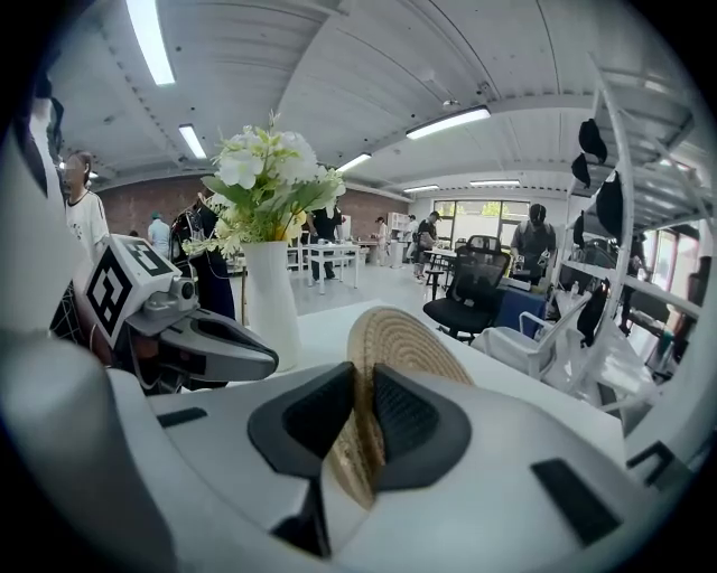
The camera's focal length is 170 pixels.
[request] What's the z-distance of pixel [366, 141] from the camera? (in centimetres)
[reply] 283.6 centimetres.
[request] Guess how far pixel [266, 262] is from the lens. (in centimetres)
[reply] 23.1 centimetres.
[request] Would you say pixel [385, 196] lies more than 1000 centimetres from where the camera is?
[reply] No.
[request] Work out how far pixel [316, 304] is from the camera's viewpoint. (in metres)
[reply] 2.482 metres.
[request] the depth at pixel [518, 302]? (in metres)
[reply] 1.108 metres.
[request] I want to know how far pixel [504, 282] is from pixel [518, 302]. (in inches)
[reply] 12.3 inches.
